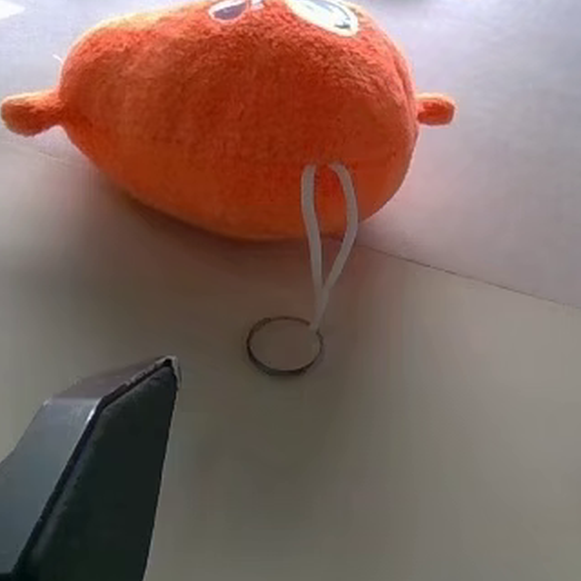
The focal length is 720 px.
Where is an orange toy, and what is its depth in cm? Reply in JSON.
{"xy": [222, 108], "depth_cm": 17.5}
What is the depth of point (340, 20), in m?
0.183
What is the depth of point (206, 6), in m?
0.185
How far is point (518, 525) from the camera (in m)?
0.157
